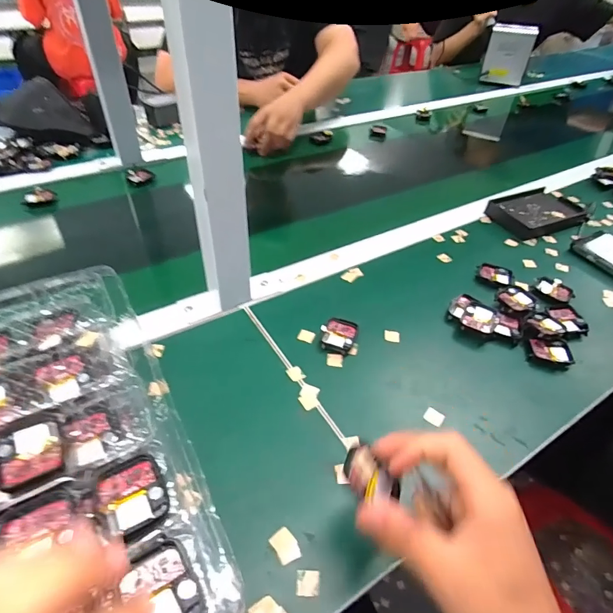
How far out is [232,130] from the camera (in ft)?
1.136

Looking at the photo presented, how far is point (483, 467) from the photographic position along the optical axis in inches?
9.48

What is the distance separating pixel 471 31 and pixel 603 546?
161.8 centimetres

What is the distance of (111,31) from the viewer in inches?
24.29

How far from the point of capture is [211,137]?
1.122ft

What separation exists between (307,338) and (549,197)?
540 mm

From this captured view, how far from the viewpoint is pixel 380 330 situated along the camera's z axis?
1.530ft

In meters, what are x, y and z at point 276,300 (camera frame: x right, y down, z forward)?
(-0.037, -0.007, 0.491)

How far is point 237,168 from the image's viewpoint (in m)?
0.370

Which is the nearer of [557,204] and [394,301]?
[394,301]

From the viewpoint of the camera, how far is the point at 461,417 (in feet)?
1.261

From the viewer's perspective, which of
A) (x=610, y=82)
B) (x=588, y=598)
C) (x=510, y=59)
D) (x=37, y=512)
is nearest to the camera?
(x=37, y=512)

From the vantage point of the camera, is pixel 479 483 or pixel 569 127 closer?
pixel 479 483

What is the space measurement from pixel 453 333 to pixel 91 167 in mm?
678

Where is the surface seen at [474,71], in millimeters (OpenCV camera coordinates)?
(550, -767, 1318)

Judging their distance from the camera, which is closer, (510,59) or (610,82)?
(510,59)

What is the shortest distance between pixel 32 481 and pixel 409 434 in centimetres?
23.6

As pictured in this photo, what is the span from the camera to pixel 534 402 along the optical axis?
1.352ft

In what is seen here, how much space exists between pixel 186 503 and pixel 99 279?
0.669 ft

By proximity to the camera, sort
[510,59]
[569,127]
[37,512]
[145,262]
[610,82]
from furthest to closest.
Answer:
1. [569,127]
2. [610,82]
3. [510,59]
4. [145,262]
5. [37,512]

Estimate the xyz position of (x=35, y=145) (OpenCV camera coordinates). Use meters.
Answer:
(-0.515, -0.307, 0.767)

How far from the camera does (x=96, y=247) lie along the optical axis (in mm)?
812

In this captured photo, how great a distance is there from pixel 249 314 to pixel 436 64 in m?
1.584
